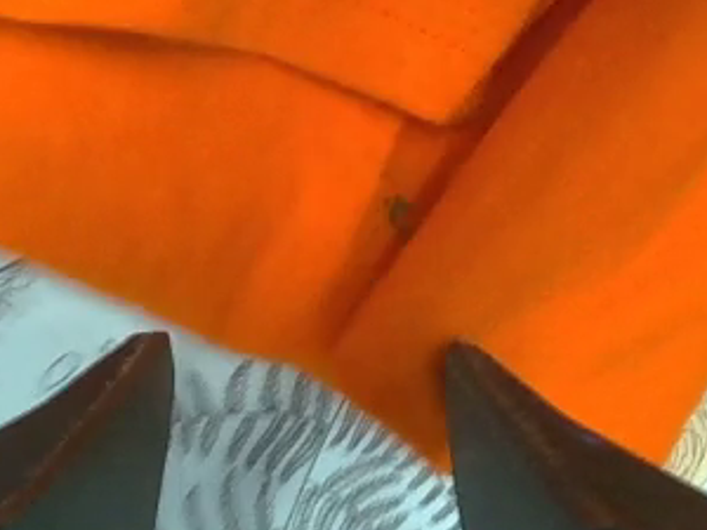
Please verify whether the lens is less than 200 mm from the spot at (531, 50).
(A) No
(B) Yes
(B)
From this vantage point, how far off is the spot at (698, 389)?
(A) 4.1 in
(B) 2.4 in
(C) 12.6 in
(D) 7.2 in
(D)
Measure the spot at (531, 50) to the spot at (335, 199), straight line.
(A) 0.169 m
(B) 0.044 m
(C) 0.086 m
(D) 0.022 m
(B)
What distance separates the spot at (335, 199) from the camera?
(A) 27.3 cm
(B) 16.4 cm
(B)
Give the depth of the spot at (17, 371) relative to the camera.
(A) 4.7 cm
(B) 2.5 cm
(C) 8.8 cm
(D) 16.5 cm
(D)
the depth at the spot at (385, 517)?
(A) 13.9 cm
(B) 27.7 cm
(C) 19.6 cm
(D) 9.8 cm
(C)
